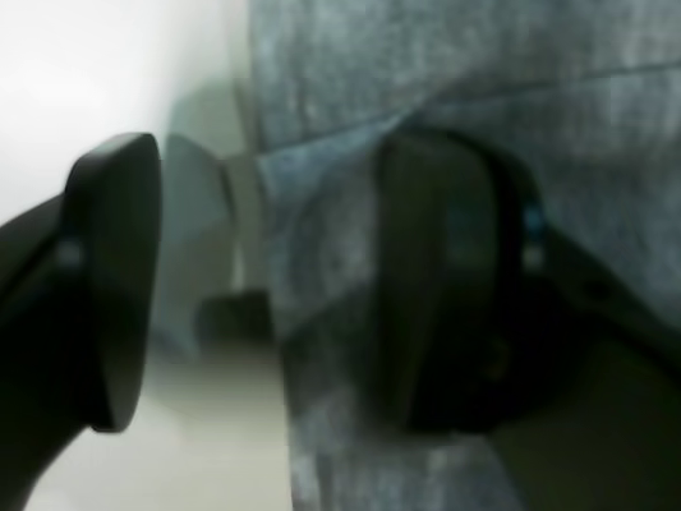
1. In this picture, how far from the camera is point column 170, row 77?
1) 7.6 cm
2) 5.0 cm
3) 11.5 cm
3
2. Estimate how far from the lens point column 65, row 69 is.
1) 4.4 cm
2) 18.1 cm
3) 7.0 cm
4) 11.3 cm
4
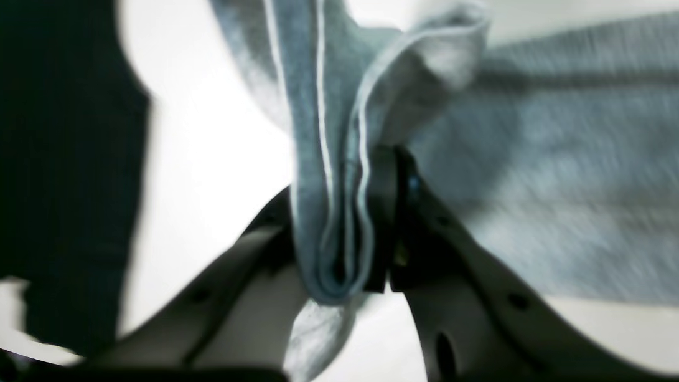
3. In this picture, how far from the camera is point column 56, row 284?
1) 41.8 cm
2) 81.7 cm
1
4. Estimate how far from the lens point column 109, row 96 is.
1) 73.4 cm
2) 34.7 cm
2
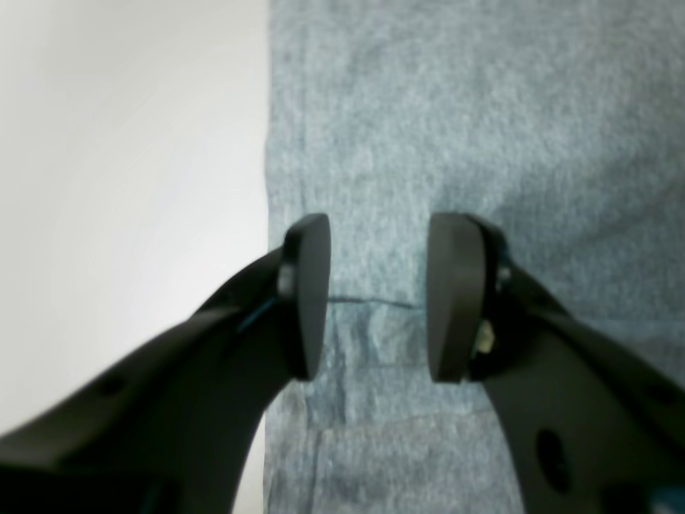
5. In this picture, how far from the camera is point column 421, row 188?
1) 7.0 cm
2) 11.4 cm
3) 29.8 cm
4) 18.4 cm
4
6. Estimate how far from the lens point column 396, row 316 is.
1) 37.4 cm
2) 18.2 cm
2
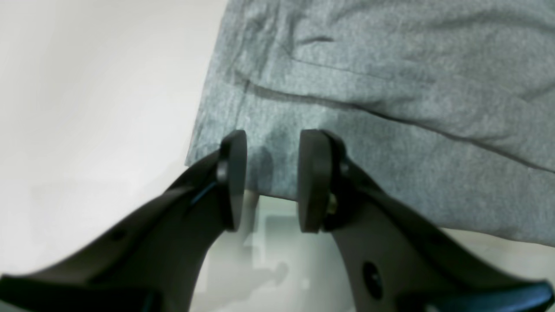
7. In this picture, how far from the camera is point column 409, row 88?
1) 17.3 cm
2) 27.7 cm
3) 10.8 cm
1
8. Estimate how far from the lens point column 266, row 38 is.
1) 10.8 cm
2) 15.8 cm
2
